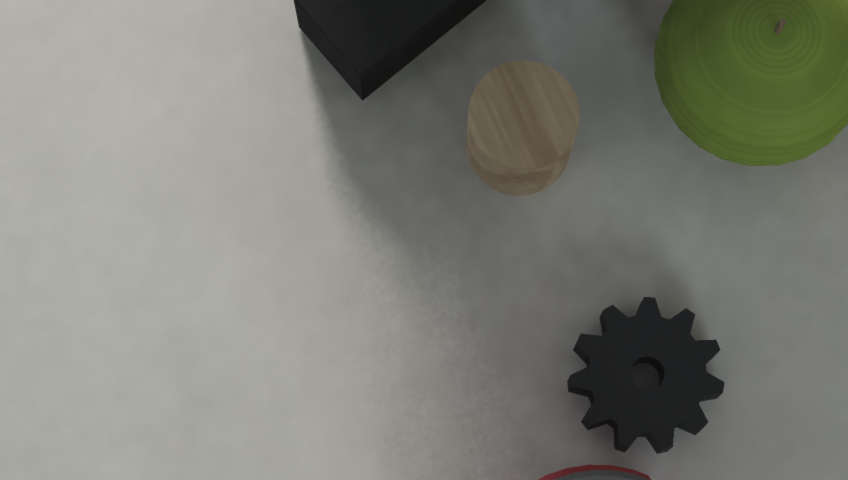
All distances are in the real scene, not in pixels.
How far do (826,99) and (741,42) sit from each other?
3.6 cm

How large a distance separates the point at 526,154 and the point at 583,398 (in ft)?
0.312

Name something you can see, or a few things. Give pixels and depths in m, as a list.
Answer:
- gear (654,350): 0.762 m

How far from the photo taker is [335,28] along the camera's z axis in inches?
30.20

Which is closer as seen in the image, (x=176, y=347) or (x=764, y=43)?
(x=764, y=43)

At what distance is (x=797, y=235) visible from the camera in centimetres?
78.7

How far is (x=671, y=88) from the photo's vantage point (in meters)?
0.750

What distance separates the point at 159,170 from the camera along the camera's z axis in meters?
0.792

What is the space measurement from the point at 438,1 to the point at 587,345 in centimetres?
13.6

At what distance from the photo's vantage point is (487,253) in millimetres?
786

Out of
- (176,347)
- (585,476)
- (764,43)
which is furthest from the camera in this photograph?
(176,347)

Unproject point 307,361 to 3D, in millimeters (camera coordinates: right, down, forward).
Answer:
(-43, 45, 778)

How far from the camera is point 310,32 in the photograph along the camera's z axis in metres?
0.789

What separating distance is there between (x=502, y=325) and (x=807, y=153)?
12.7 cm

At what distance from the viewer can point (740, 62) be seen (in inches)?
28.72

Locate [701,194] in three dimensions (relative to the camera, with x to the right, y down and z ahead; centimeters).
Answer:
(10.4, -1.7, 79.1)

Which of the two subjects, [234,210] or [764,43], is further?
[234,210]

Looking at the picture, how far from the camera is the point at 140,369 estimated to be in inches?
30.61
